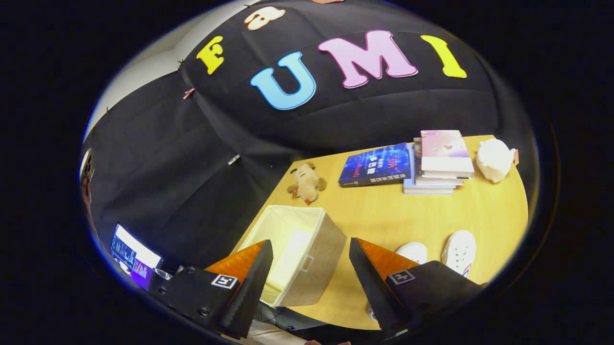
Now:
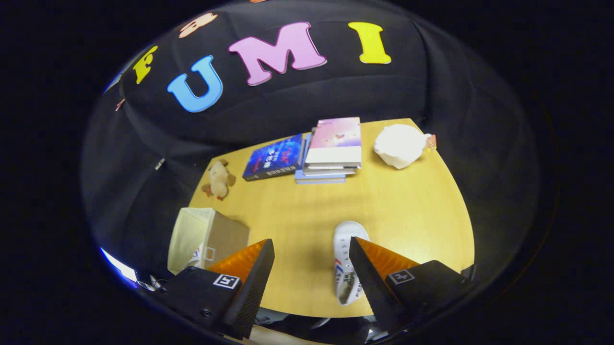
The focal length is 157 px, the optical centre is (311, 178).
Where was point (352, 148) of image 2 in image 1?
[463, 159]
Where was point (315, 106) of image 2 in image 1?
[408, 116]
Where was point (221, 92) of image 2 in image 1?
[314, 92]
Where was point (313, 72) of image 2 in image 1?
[405, 80]
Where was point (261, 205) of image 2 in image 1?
[361, 214]
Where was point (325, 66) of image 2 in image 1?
[416, 76]
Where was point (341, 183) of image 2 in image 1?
[448, 195]
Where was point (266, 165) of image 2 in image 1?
[370, 171]
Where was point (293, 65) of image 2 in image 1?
[388, 72]
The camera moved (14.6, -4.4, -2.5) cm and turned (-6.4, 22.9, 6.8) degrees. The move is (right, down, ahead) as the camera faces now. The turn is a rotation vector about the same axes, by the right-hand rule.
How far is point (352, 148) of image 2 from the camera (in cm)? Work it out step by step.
Match in image 1: (463, 159)
Lens distortion: too large to triangulate
Depth by eye ≈ 42.8 cm
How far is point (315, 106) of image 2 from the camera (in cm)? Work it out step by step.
Match in image 1: (408, 116)
Lens distortion: too large to triangulate
Depth by eye ≈ 66.1 cm
